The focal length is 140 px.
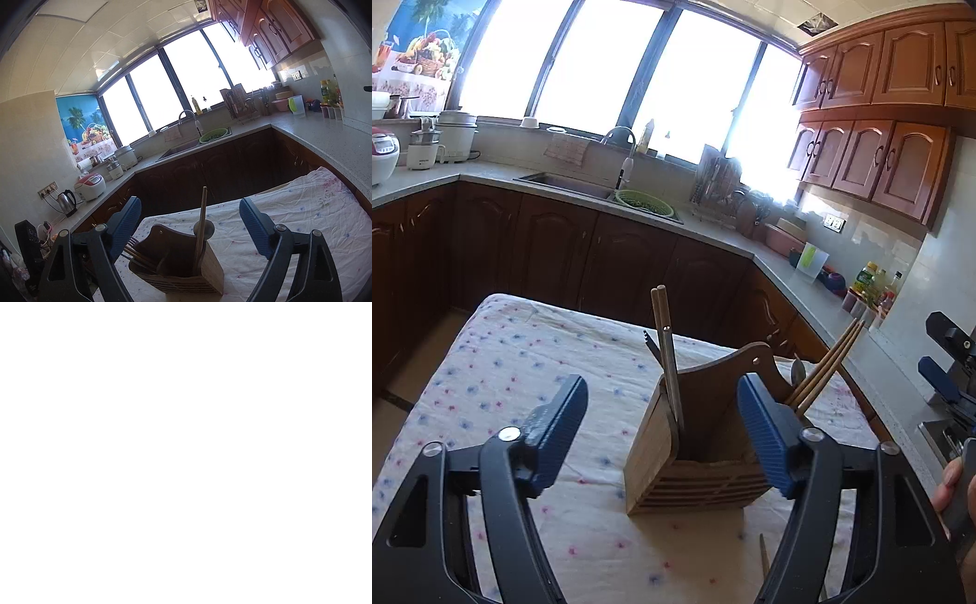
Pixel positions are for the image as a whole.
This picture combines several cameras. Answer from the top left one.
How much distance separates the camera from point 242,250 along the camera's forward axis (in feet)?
0.908

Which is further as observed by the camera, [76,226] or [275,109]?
[275,109]

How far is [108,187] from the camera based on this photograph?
4.265ft

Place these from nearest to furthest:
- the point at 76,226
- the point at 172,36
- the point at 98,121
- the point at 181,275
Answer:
the point at 181,275, the point at 76,226, the point at 172,36, the point at 98,121

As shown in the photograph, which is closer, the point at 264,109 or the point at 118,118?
the point at 264,109

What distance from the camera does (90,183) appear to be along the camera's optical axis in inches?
40.41

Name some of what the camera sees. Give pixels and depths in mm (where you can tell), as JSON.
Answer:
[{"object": "fork", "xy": [131, 241]}, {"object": "spoon", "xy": [210, 229], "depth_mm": 212}, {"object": "kettle", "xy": [67, 201]}]

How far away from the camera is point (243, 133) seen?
109.4cm

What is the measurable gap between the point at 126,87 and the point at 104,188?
1.625m

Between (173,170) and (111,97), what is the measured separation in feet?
5.915

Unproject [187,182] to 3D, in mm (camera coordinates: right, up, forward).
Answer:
(-21, -217, 1382)

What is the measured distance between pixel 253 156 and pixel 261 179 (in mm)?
246

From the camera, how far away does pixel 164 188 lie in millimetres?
1483

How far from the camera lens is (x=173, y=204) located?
1.538 meters

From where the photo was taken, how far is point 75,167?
4.269 feet

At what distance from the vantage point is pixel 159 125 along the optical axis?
2048 mm

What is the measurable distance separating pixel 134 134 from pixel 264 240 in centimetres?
236.8

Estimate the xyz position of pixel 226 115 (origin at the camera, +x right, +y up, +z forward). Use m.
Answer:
(0.430, 0.508, 1.559)
